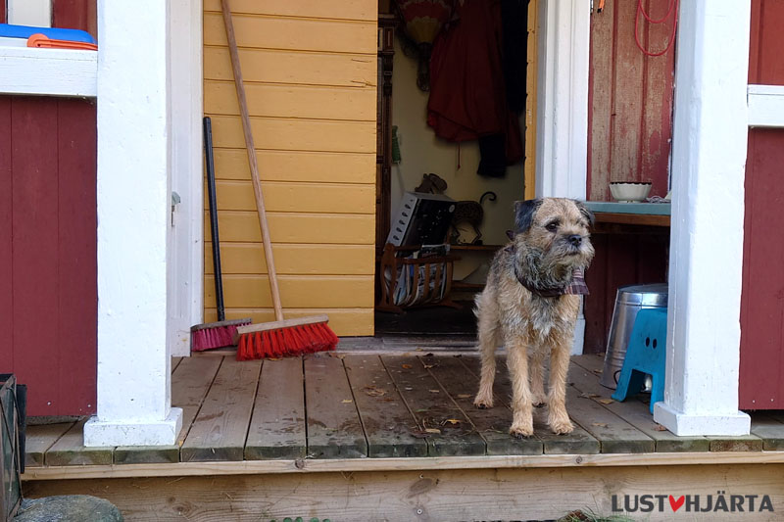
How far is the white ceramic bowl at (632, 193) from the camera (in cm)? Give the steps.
Edge pixels: (609, 190), (650, 190)
True size ≈ 24.0 cm
Size in pixels = 650 - 609 = 41 px
Focal length ≈ 700 px
Depth = focal length × true size / size in pixels = 700 × 24.0 / 41 = 409.8 cm
